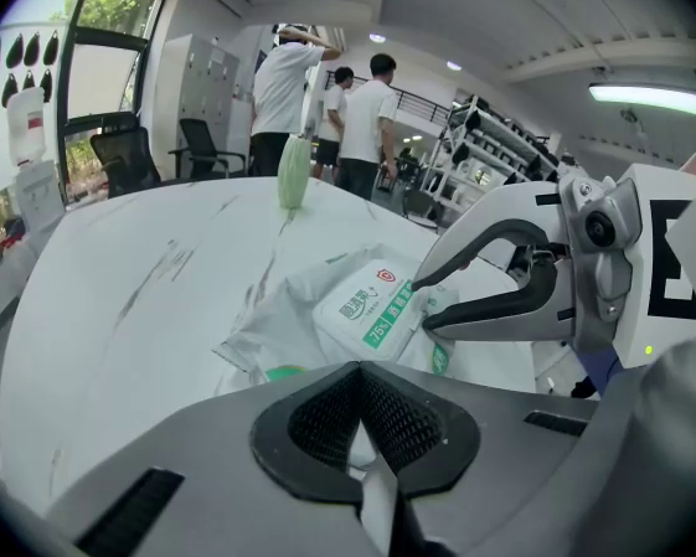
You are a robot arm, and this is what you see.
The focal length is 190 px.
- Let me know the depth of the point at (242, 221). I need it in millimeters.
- 263 mm
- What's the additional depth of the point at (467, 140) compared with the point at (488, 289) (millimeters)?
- 1364 mm
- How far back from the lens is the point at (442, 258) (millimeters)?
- 113 mm
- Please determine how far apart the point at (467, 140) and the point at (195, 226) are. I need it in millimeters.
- 2681 mm
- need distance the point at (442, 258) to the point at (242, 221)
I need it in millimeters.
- 281 mm
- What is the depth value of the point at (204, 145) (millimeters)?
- 1275 mm
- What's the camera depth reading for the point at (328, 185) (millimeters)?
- 594 mm
